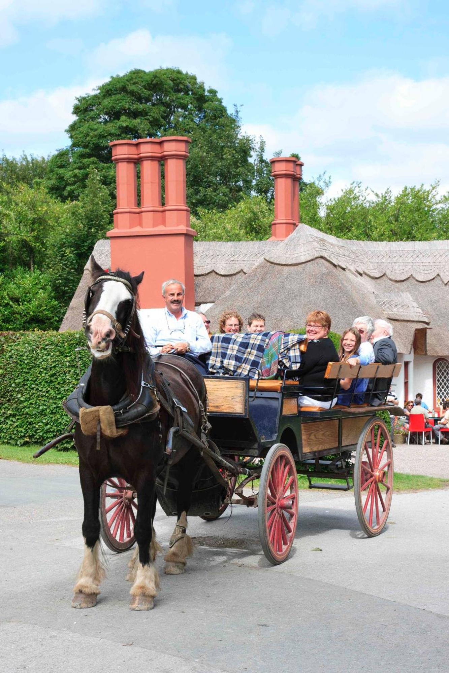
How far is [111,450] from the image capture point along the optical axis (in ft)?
17.3

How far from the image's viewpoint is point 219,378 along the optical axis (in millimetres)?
6664

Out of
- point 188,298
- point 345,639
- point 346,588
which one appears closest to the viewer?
point 345,639

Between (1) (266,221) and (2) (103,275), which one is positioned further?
(1) (266,221)

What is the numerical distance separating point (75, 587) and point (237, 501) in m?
2.16

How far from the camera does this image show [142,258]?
71.8ft

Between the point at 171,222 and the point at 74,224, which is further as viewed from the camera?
the point at 74,224

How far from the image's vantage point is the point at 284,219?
1030 inches

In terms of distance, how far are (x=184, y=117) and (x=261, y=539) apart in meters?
40.9

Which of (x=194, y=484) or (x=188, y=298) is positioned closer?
(x=194, y=484)

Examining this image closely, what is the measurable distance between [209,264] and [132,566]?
63.9ft

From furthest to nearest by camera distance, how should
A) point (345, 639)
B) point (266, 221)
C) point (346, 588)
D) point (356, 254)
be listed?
point (266, 221) > point (356, 254) > point (346, 588) > point (345, 639)

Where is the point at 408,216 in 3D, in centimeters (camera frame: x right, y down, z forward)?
(893, -582, 3934)

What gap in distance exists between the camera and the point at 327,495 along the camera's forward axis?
10.4m

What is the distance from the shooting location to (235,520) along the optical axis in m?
8.41

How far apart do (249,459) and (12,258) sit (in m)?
26.5

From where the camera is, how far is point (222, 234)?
34656mm

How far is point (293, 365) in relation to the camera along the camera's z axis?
23.9 feet

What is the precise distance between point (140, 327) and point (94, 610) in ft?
6.09

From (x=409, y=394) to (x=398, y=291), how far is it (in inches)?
138

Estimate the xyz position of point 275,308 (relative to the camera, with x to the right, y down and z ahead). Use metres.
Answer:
(1.30, -0.72, 20.83)

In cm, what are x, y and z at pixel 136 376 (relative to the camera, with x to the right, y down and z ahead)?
(-58, 26, 530)

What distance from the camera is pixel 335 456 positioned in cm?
1162
